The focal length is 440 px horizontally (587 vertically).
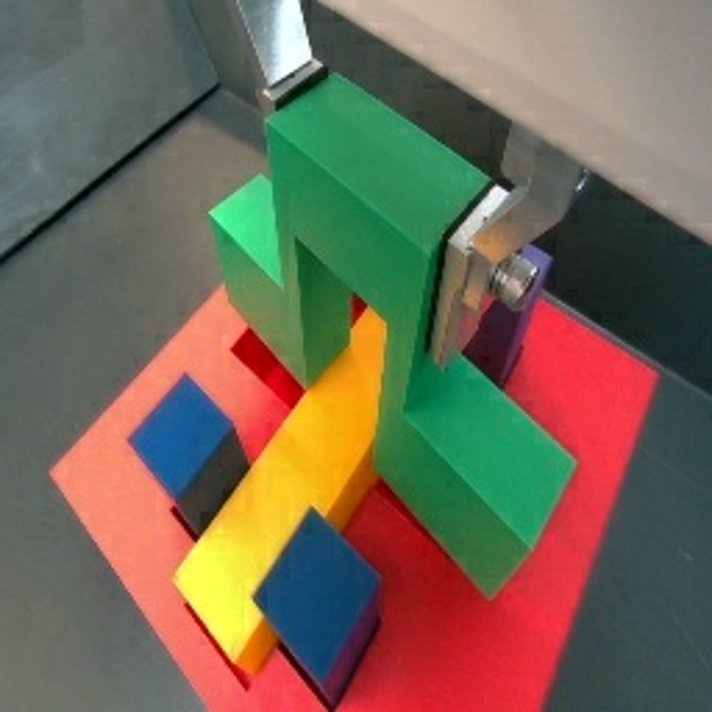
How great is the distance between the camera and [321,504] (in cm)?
17.9

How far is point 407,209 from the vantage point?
112 mm

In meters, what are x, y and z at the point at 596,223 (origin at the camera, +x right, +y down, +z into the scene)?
(0.162, -0.064, 0.281)

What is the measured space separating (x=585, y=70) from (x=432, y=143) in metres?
0.066

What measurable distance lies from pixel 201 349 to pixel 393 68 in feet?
0.738

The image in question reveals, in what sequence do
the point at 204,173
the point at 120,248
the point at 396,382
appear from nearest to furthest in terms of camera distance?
the point at 396,382 → the point at 120,248 → the point at 204,173

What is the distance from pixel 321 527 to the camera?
0.484 ft

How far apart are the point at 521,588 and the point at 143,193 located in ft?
1.270

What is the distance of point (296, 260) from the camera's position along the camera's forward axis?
156 millimetres

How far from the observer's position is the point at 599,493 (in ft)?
0.668

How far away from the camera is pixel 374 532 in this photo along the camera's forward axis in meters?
0.201

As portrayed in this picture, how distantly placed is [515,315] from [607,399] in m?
0.079

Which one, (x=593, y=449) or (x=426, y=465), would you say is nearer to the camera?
(x=426, y=465)

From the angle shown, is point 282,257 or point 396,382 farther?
point 282,257

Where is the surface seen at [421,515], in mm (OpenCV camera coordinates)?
(29, 49, 174)

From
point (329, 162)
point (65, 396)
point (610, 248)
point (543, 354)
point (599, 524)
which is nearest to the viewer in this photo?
point (329, 162)

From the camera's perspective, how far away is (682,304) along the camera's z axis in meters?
0.269

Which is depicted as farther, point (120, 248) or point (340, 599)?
point (120, 248)

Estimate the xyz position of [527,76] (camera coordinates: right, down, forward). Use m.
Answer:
(0.028, -0.033, 0.068)

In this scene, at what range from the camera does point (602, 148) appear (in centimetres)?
6.5

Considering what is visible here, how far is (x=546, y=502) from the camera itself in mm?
136

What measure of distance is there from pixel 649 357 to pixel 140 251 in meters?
0.396

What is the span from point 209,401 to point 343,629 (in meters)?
0.083
